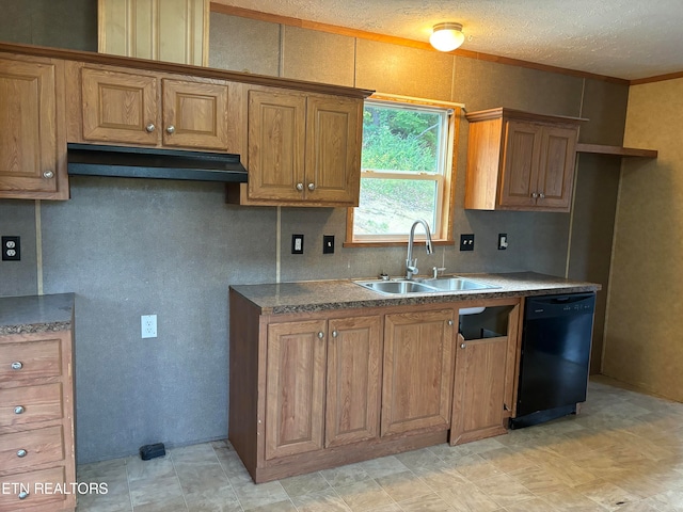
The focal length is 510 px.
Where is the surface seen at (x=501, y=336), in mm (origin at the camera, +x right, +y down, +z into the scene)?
(973, 491, 3102)

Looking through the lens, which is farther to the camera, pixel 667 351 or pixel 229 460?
pixel 667 351

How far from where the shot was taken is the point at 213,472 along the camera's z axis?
268 centimetres

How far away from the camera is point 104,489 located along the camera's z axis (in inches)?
97.9

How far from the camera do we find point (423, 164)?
350 cm

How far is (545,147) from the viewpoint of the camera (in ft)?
11.4

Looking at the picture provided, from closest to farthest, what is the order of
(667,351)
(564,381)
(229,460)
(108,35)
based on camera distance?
(108,35)
(229,460)
(564,381)
(667,351)

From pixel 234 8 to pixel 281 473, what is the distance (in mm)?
2500

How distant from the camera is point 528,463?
2869mm

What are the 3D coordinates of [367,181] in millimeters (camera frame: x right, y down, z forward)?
(171, -485, 3330)

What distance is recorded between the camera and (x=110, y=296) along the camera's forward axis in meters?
2.69

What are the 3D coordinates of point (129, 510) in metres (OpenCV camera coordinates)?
(-0.97, 1.16, 2.33)

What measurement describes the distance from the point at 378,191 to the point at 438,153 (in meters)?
0.55

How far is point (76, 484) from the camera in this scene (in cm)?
231

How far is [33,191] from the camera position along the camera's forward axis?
223 centimetres

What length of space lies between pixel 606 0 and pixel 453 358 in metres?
2.05

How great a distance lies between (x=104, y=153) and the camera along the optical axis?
2322mm

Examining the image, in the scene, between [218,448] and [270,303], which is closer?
[270,303]

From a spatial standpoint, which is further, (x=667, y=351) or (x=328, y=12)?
(x=667, y=351)

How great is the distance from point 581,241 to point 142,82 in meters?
3.48

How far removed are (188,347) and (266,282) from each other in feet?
1.88

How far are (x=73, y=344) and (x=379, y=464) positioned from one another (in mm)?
1682

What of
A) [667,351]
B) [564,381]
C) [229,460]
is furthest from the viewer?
[667,351]
